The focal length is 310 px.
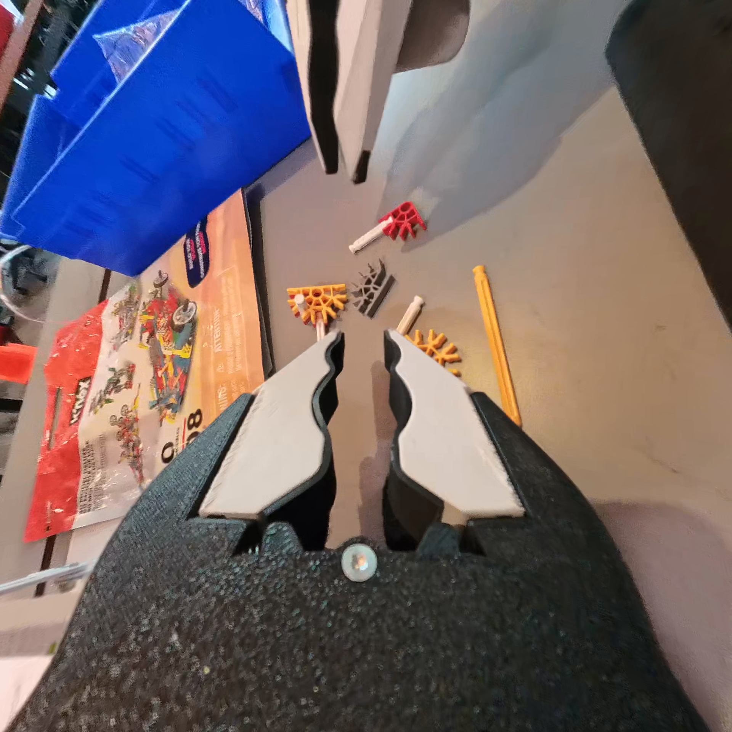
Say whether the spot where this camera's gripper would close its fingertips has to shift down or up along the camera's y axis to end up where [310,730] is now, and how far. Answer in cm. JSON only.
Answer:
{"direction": "down", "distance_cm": 5.8}

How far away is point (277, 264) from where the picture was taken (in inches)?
9.50

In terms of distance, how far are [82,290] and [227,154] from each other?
32.0cm

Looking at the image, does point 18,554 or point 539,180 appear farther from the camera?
point 18,554

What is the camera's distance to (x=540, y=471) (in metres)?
0.071

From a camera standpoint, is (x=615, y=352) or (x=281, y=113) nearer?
(x=615, y=352)

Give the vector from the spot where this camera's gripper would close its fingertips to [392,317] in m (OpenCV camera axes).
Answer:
(0.015, -0.013, 0.031)

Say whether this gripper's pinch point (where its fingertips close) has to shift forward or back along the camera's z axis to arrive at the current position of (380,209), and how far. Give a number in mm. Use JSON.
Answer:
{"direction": "forward", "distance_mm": 55}

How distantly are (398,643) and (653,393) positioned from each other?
0.136m

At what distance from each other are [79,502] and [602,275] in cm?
43.0

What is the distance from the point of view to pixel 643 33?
140 mm

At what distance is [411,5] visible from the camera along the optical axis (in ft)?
0.380

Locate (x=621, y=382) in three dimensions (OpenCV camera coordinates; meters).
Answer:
(0.104, 0.007, 0.126)

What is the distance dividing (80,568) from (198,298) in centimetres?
22.4

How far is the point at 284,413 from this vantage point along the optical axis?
8.7 cm

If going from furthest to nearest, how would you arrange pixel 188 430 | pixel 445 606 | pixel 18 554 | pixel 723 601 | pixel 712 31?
pixel 18 554, pixel 188 430, pixel 712 31, pixel 723 601, pixel 445 606

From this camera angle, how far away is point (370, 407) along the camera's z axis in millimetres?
175

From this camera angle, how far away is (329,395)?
104mm

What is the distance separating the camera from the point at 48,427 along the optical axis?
13.95 inches

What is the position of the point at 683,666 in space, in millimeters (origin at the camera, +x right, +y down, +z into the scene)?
(104, 99, 101)

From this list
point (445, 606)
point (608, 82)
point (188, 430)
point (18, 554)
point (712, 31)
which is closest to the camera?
point (445, 606)

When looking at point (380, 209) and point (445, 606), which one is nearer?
point (445, 606)

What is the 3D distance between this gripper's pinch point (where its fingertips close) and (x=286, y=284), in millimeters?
110

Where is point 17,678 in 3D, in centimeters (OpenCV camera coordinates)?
(-8.2, 7.3, 7.2)

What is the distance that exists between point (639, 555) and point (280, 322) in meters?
0.222

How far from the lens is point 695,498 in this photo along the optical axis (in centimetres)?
10.8
